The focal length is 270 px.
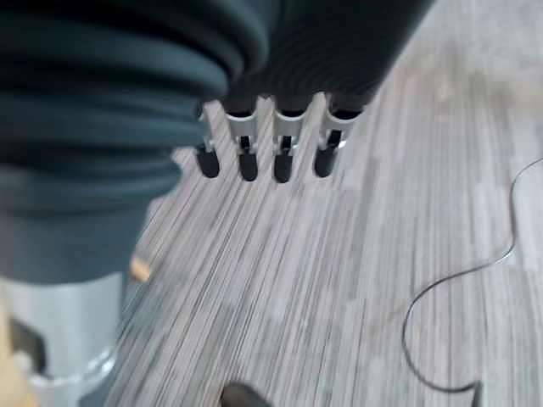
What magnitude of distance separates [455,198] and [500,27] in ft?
3.241

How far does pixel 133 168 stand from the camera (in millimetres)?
61

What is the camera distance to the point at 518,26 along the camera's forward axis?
109.5 centimetres

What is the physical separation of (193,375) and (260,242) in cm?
29.8

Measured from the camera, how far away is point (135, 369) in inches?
19.88

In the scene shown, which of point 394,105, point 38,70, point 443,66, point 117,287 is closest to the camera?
point 38,70

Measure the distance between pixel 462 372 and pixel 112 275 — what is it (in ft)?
2.172

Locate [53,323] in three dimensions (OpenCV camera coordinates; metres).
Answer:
(-0.050, 0.026, 0.065)

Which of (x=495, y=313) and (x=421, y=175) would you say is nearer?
(x=495, y=313)

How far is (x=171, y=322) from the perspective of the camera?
0.545 meters

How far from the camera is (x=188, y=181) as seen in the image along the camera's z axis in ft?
2.376

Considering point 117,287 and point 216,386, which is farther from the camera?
point 216,386

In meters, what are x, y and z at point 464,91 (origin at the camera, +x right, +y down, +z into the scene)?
(0.693, -0.422, 0.902)

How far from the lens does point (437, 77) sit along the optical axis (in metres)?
0.943

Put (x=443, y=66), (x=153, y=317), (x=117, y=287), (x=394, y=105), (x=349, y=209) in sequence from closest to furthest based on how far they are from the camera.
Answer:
(x=117, y=287) → (x=153, y=317) → (x=349, y=209) → (x=394, y=105) → (x=443, y=66)

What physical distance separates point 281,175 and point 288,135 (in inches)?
1.80

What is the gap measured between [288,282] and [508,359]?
1.444 feet

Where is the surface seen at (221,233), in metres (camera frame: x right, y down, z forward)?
(-0.091, 0.042, 0.646)

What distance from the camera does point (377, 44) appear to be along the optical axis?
0.071 metres

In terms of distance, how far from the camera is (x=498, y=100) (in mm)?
870

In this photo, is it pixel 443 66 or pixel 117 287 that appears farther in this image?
pixel 443 66

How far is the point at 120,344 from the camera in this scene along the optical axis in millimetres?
526

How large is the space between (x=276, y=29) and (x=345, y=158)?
0.752 metres
